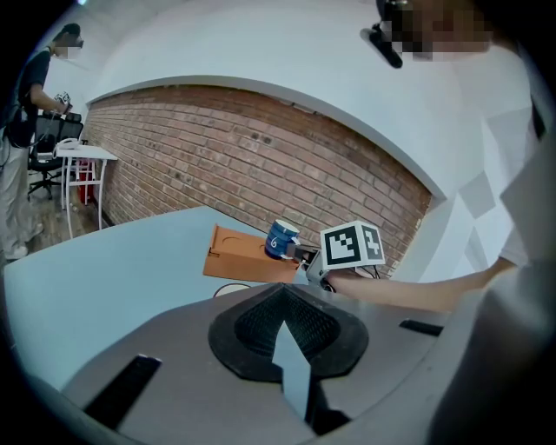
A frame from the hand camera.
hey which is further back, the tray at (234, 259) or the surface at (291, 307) the tray at (234, 259)
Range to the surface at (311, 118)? 54.3 cm
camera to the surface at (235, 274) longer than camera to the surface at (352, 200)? no
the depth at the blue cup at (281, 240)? 31.6 cm
